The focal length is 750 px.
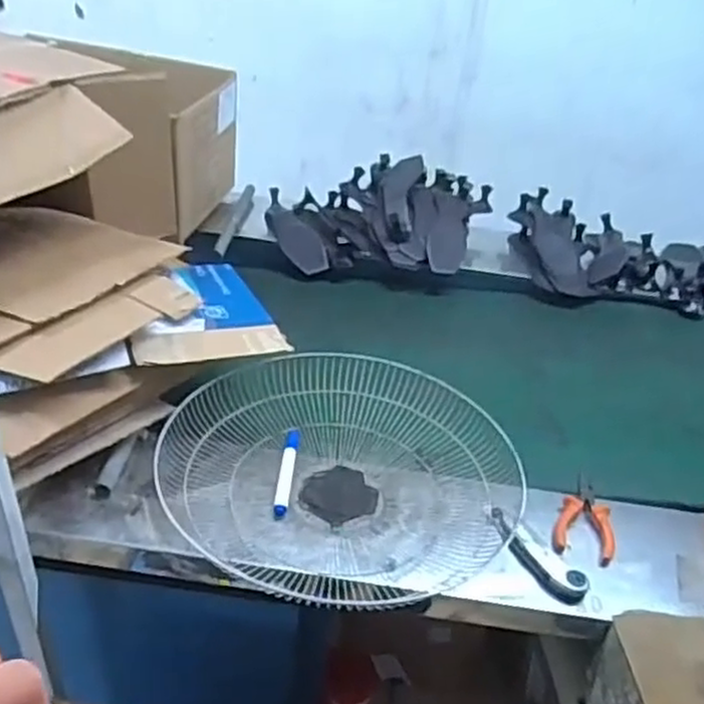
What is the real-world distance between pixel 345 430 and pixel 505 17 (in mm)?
1502

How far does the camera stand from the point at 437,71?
7.047 feet

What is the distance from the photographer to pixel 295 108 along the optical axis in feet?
7.517

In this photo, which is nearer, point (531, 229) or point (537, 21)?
point (531, 229)

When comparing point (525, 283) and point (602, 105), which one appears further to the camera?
point (602, 105)

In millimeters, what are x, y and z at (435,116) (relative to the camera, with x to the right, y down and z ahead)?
(232, -657, 2191)

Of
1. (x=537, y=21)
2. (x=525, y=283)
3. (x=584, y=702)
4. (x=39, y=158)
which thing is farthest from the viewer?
(x=537, y=21)

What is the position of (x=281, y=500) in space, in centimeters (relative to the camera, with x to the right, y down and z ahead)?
(-8.6, 18.2, 89.8)

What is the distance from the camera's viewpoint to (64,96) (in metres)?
1.109

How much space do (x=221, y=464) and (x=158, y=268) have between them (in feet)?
1.066

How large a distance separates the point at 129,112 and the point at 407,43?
1.166m

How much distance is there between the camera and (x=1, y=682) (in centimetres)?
23.4

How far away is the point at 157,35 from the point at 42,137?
1277 millimetres

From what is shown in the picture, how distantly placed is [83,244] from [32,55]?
0.314 metres

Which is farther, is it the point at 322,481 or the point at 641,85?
the point at 641,85

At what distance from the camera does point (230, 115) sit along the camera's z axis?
144.8cm

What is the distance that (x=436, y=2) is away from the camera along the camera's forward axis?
2.075 m

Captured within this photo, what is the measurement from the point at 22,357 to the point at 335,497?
0.409 m

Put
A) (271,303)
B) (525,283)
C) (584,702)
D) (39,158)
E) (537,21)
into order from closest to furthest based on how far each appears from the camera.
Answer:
(584,702) < (39,158) < (271,303) < (525,283) < (537,21)

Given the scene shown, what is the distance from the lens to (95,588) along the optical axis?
3.431 ft

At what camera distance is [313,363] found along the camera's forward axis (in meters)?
1.074

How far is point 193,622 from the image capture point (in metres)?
1.058

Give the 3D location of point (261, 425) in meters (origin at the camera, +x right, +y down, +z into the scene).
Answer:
(-0.122, 0.099, 0.998)
